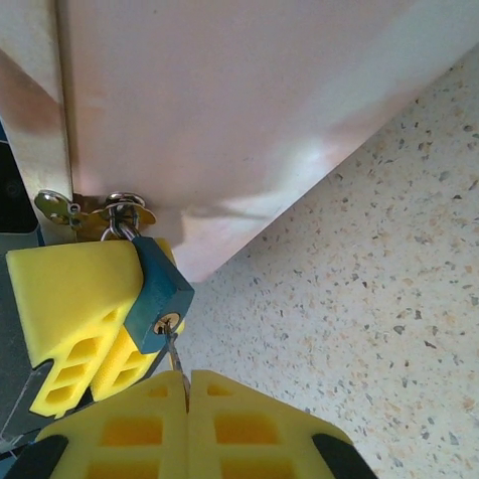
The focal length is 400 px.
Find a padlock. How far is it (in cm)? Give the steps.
Position in the image: (159, 292)
Endpoints: (139, 294), (192, 299)
Size in pixels = sqrt((192 - 139)^2 + (299 - 294)^2) = 53 px
Real size ≈ 1.4 cm
Depth = focal length * real size / size in pixels = 400 * 1.4 / 53 = 10.6 cm
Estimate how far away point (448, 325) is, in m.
0.122
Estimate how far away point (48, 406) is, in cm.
12.2
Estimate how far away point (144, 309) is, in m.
0.107
